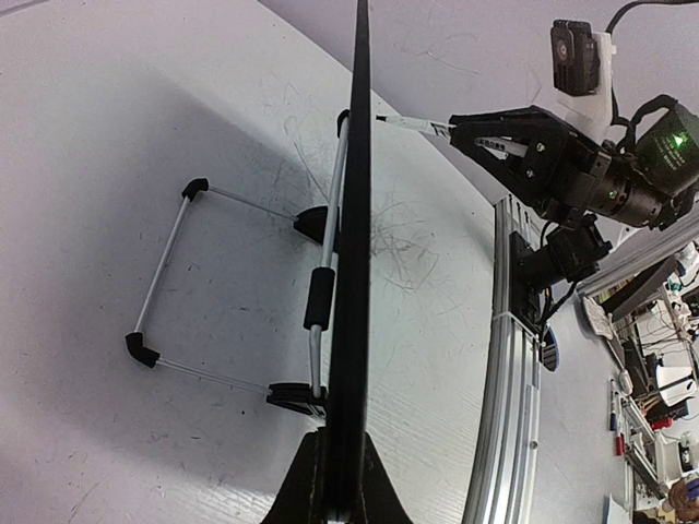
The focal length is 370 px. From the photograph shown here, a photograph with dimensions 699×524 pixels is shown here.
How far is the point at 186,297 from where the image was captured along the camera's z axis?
248 mm

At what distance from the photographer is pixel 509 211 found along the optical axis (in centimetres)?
64.5

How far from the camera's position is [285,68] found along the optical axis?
474mm

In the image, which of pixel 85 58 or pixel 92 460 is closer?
pixel 92 460

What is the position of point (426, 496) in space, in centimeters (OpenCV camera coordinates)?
(7.6, 21.2, 27.5)

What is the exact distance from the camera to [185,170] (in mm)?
298

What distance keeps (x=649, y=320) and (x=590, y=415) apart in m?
2.933

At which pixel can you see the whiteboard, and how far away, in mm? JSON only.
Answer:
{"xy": [421, 317], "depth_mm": 382}

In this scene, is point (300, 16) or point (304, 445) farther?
point (300, 16)

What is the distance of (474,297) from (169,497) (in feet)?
1.345

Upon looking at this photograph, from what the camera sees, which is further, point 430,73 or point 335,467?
point 430,73

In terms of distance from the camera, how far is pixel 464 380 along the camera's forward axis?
37.5cm

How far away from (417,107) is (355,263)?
2.036 feet

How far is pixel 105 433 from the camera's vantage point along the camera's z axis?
17.2 centimetres

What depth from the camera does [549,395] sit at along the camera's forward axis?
461mm

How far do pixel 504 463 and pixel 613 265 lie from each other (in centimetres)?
57.3

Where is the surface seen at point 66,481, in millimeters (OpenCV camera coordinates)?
(-155, 128, 143)

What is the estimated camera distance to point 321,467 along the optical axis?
7.6 centimetres
